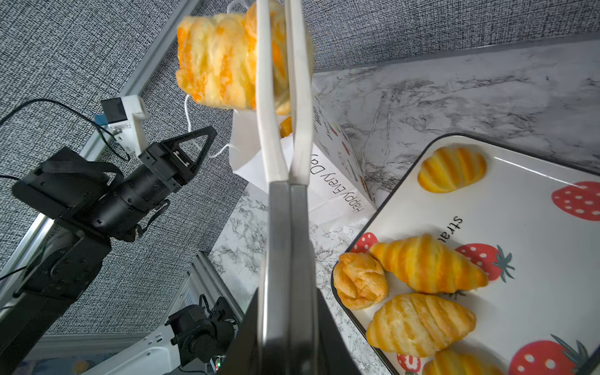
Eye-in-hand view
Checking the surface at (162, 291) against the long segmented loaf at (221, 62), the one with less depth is the long segmented loaf at (221, 62).
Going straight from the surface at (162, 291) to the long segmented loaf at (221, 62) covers 79.7 centimeters.
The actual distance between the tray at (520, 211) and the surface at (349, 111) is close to 39.3 centimeters.
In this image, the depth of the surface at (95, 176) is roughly 26.8 centimeters.
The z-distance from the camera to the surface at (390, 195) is 40.1 centimeters.
